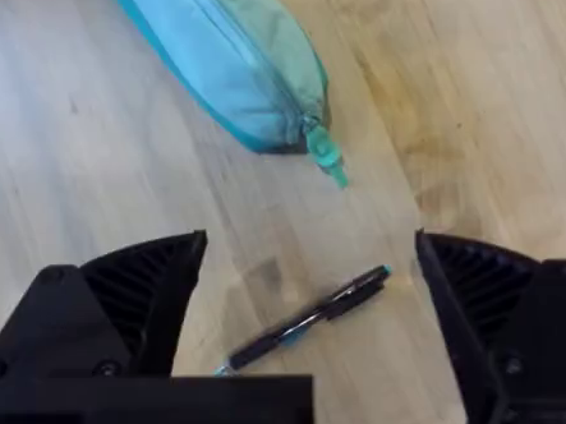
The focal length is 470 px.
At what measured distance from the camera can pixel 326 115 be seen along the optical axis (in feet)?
1.13

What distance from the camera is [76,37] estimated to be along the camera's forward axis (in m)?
0.37

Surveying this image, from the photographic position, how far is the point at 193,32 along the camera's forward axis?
279 millimetres

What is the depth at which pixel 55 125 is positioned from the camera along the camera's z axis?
368mm

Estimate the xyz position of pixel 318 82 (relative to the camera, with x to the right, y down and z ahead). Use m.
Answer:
(0.023, -0.085, 0.302)

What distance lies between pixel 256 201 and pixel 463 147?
0.16 meters

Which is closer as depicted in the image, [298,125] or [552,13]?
[298,125]

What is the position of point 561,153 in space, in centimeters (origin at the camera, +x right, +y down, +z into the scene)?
(20.0, -4.2, 32.6)

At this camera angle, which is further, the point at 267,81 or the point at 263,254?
the point at 263,254

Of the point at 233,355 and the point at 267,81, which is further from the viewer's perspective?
the point at 233,355

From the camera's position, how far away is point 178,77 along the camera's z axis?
0.34m

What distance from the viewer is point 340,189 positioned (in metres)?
0.34

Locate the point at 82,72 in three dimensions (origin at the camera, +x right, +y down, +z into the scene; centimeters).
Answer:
(-15.5, -10.9, 36.8)

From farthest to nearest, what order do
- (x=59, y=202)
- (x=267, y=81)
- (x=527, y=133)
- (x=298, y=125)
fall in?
(x=59, y=202) > (x=527, y=133) > (x=298, y=125) > (x=267, y=81)

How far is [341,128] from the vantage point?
34.4 cm

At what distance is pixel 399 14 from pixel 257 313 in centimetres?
24.6

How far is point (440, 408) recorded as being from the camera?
0.33 m

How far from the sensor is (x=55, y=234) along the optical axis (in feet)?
1.19

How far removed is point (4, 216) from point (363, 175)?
275 mm

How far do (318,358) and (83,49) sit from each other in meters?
0.30

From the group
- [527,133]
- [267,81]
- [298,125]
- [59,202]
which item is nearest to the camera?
[267,81]

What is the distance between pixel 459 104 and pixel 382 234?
0.365ft

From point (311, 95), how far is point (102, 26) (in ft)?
0.63
